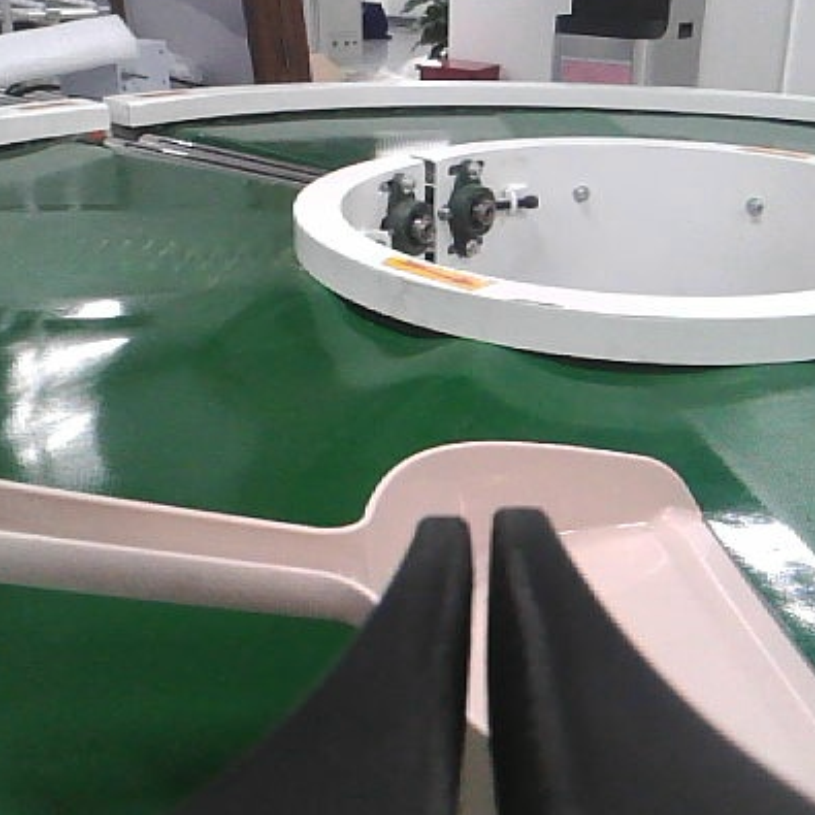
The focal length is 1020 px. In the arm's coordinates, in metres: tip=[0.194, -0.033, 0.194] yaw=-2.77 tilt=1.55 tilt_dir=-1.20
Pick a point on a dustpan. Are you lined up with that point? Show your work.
Dustpan: at (632, 553)
Where the gripper would land if lowered vertically: (477, 577)
Error right in the picture: about 0.072 m
Error up in the picture: about 0.263 m
Picture right, in the arm's axes = (cos(yaw), sin(yaw)) = (cos(-2.77), sin(-2.77)) = (-0.932, -0.363)
Picture up, in the arm's axes = (-sin(yaw), cos(yaw)) = (0.363, -0.932)
Move = error right * picture right + error up * picture up = 0.072 * (-0.932, -0.363) + 0.263 * (0.363, -0.932) = (0.028, -0.271) m
Target = tip + move = (0.194, -0.033) + (0.028, -0.271) = (0.222, -0.304) m
Distance to move = sqrt(0.028^2 + (-0.271)^2) = 0.272 m
Lined up (within 0.02 m)? 0.272 >= 0.02, so no
